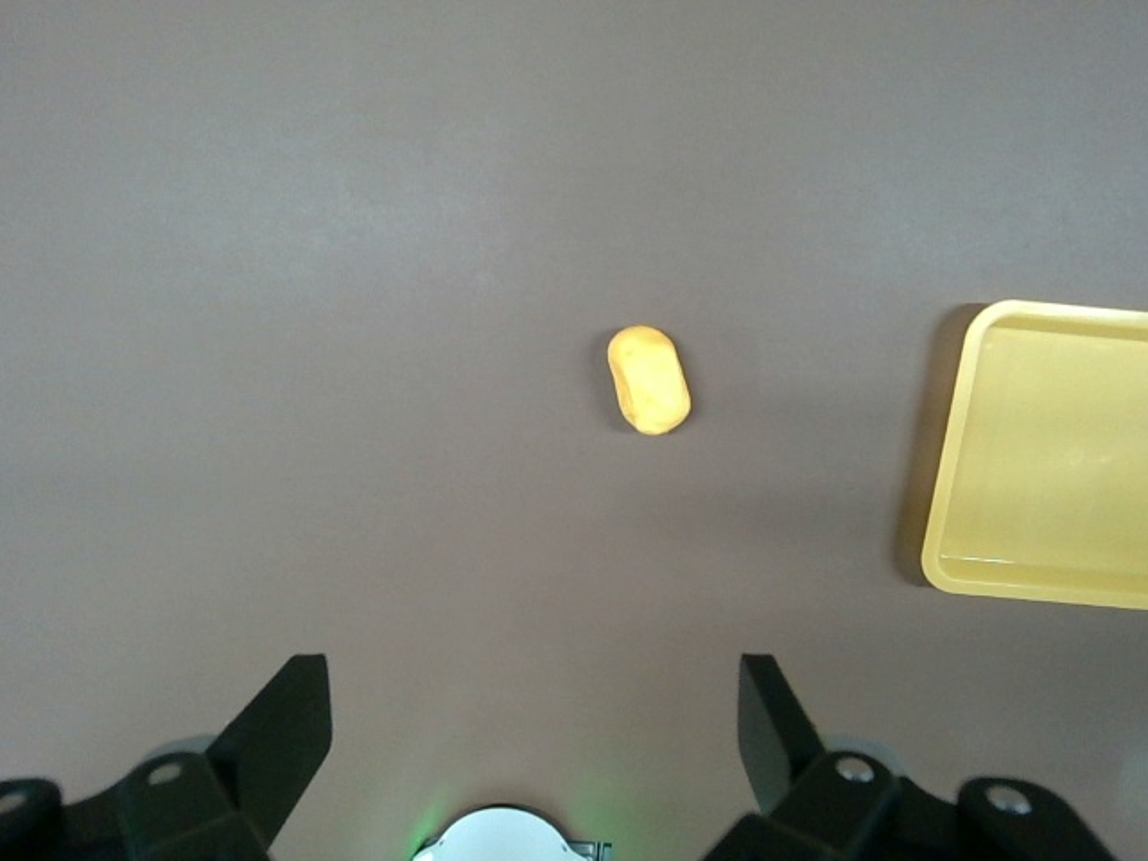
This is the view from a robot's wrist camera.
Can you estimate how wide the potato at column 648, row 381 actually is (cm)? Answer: 6.1
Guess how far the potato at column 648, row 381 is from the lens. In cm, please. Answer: 55.3
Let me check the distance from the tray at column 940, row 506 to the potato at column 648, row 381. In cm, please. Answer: 28.7
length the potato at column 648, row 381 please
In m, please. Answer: 0.093
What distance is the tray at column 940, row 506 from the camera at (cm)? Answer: 60.5
